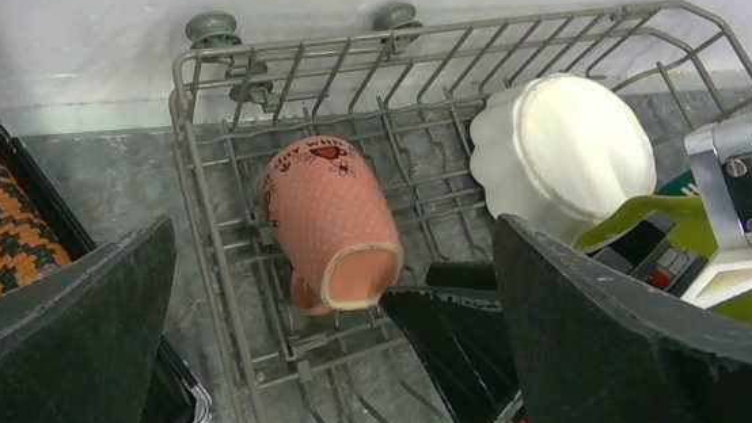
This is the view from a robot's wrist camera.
> How far are the tips of the gripper jaws from the salmon-pink mug at pixel [326, 206]? Round it.
15 centimeters
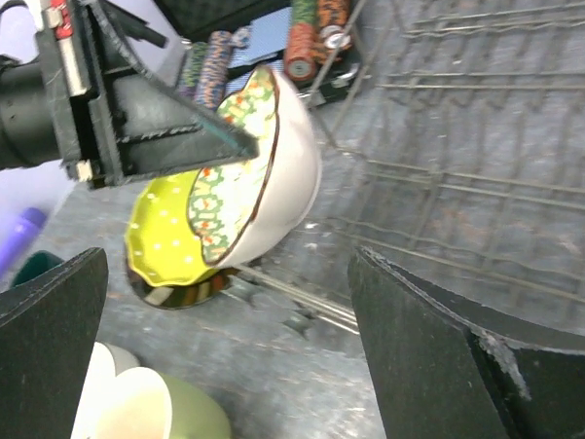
> How far are the tips of the gripper jaws from the white bowl at pixel [274, 200]? Round it.
4 centimeters
